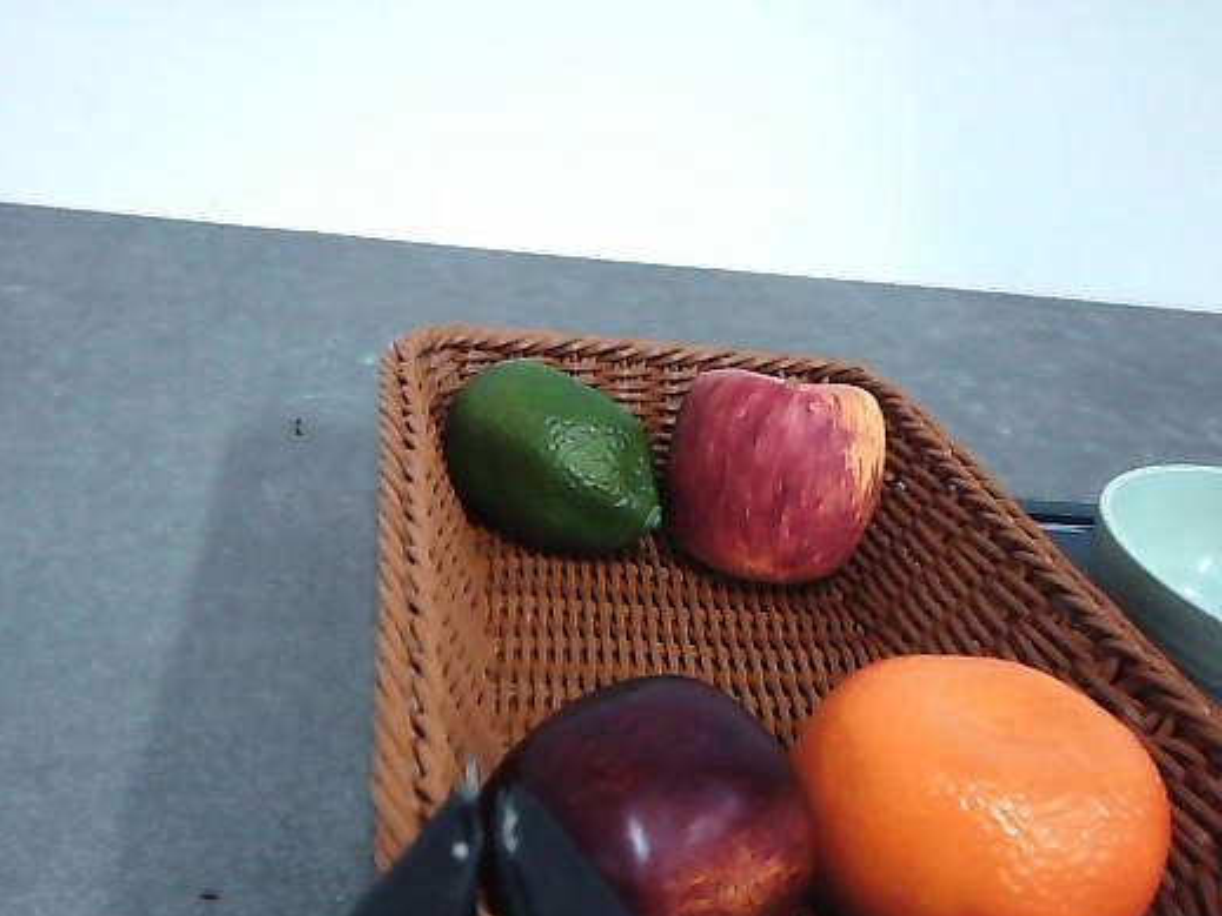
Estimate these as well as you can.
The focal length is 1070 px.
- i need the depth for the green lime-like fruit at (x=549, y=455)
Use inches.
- 13.7 inches.
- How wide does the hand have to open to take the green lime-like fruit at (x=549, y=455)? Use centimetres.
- 5.7 centimetres.
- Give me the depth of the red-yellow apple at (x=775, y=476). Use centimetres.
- 33.5 centimetres.
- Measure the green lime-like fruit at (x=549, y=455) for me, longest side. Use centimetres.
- 8.4 centimetres.
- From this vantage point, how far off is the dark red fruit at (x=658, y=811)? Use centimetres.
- 19.8 centimetres.
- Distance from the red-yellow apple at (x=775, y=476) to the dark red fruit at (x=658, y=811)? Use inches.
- 6.5 inches.
